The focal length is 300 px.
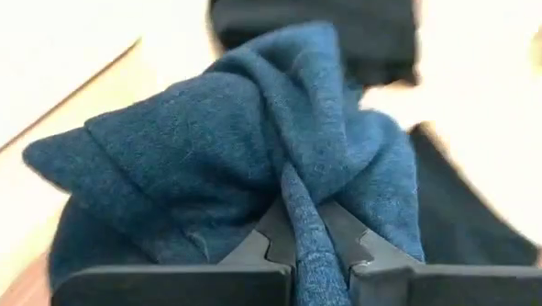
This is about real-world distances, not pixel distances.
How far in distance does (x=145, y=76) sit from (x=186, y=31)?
0.160 ft

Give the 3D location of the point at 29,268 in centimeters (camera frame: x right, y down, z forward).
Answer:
(-14.9, 7.2, 18.4)

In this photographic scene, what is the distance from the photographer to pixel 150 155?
0.10m

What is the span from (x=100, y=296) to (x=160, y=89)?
207mm

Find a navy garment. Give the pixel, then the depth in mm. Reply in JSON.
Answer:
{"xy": [255, 145], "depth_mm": 104}

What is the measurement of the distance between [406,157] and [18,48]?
0.24m

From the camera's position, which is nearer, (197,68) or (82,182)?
(82,182)

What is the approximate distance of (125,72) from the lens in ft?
0.71

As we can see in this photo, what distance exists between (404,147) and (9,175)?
0.23 meters

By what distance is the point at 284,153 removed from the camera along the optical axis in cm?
10.1

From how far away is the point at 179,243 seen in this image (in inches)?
4.31

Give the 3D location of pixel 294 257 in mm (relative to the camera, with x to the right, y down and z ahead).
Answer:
(5, 22, 62)

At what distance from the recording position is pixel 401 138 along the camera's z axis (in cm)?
11.3

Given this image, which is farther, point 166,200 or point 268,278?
point 166,200

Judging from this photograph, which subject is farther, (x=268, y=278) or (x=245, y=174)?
(x=245, y=174)

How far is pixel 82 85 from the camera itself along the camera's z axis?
209 millimetres

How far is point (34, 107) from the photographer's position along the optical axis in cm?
19.5

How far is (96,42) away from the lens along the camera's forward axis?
0.21 m
